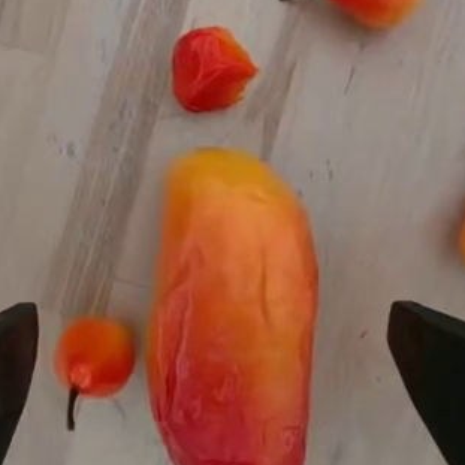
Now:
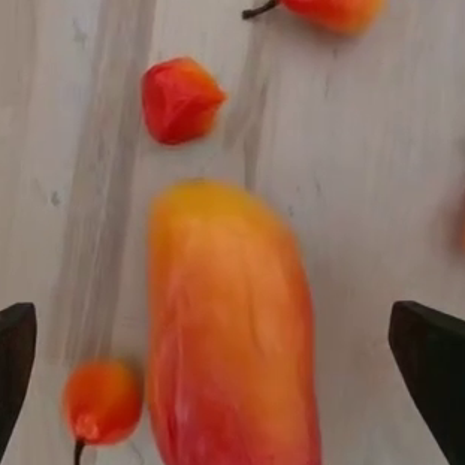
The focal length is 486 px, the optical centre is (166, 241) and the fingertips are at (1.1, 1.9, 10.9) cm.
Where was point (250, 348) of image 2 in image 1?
[257, 313]
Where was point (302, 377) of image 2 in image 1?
[304, 346]
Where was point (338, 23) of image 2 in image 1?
[371, 16]
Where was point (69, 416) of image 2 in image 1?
[64, 364]
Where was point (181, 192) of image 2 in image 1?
[204, 156]
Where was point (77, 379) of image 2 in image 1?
[73, 329]
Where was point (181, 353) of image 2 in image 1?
[189, 311]
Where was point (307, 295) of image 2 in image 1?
[316, 269]
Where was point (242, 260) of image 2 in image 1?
[259, 229]
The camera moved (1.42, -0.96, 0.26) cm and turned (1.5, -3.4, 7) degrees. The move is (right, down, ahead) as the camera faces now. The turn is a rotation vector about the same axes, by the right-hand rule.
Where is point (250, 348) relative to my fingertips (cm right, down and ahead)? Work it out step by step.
In image 1: (257, 313)
Lens distortion: small
With the camera's turn undone = (257, 313) rotated by (-1.5, 3.4, -7) degrees = (297, 313)
Parallax in x = 297 − 250 = 47 px
Pixels from centre = 297 − 166 = 131 px
Depth = (focal length × move right − pixels from centre × move ahead) / parallax = (486 × 1.42 − 131 × 0.26) / 47 = (690.12 − 34.06) / 47 = 656.06 / 47 = 14.0 cm
Right of the camera = (x − centre x) × depth / focal length = (250 − 166) × 14.0 / 486 = 2.4 cm
Down from the camera = (y − centre y) × depth / focal length = (348 − 241) × 14.0 / 486 = 3.1 cm
From the fingertips = (right, down, depth) − fingertips = (2.4, 3.1, 14.0) − (1.1, 1.9, 10.9) = (1.3, 1.2, 3.1) cm
If I closed now, would that point be between the fingertips? no
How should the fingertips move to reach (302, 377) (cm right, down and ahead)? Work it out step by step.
In image 1: (304, 346)
Lens distortion: small
With the camera's turn undone = (304, 346) rotated by (-1.5, 3.4, -7) degrees = (350, 342)
Parallax in x = 350 − 302 = 48 px
Pixels from centre = 350 − 166 = 184 px
Depth = (focal length × move right − pixels from centre × move ahead) / parallax = (486 × 1.42 − 184 × 0.26) / 48 = (690.12 − 47.84) / 48 = 642.28 / 48 = 13.4 cm
Right of the camera = (x − centre x) × depth / focal length = (302 − 166) × 13.4 / 486 = 3.7 cm
Down from the camera = (y − centre y) × depth / focal length = (377 − 241) × 13.4 / 486 = 3.7 cm
From the fingertips = (right, down, depth) − fingertips = (3.7, 3.7, 13.4) − (1.1, 1.9, 10.9) = (2.6, 1.8, 2.5) cm
If I closed now, would that point be between the fingertips? no
